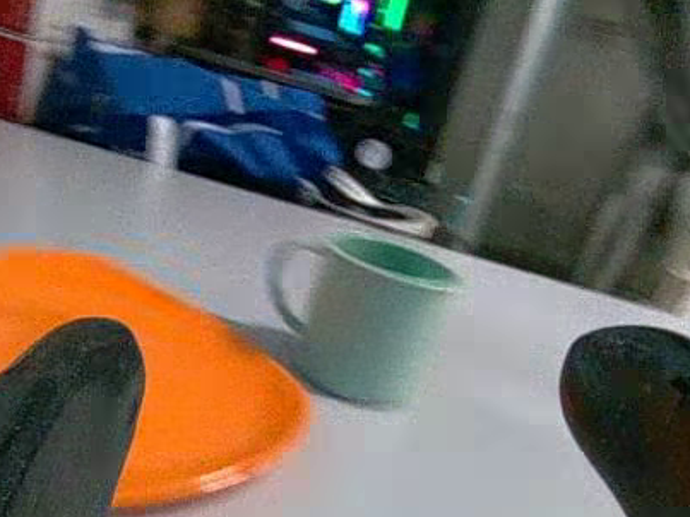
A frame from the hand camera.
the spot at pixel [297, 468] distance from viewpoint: 30.9 centimeters
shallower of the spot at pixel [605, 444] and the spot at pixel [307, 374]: The spot at pixel [605, 444]
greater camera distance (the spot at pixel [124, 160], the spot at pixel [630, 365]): The spot at pixel [124, 160]
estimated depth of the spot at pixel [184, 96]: 87.2 centimeters
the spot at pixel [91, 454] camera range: 8.0 centimeters
